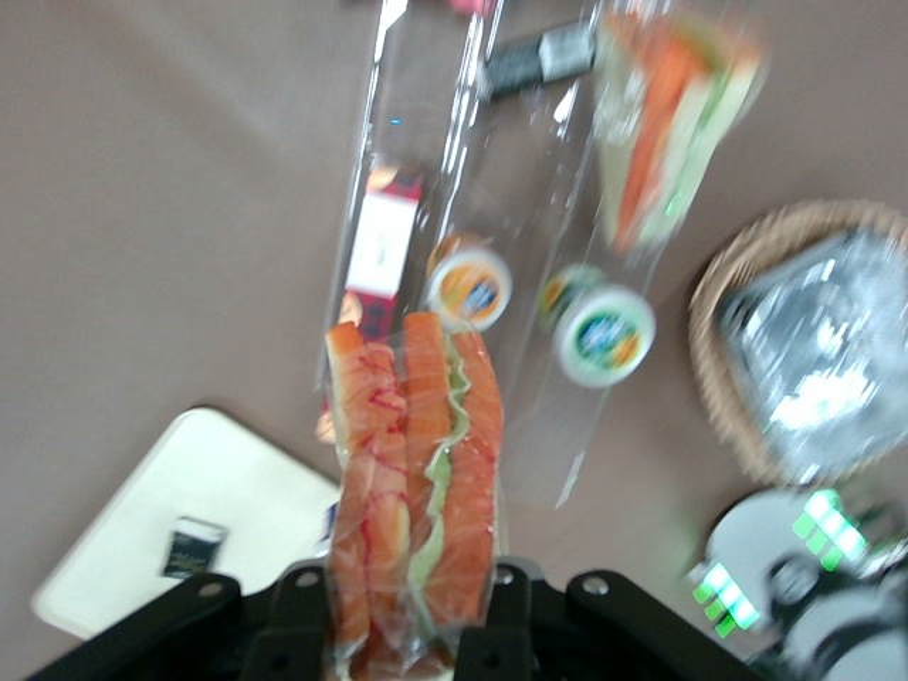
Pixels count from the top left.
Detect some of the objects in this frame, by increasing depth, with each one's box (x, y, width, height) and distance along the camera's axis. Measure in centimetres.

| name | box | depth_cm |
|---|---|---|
| clear plastic bag | [328, 314, 174, 364] | 15.1 |
| round white-lidded container | [553, 285, 102, 104] | 32.9 |
| round white-lidded container | [426, 247, 86, 84] | 37.6 |
| wicker basket | [688, 201, 220, 284] | 51.2 |
| clear plastic bag | [716, 230, 192, 254] | 51.8 |
| white cutting board | [33, 407, 306, 231] | 63.7 |

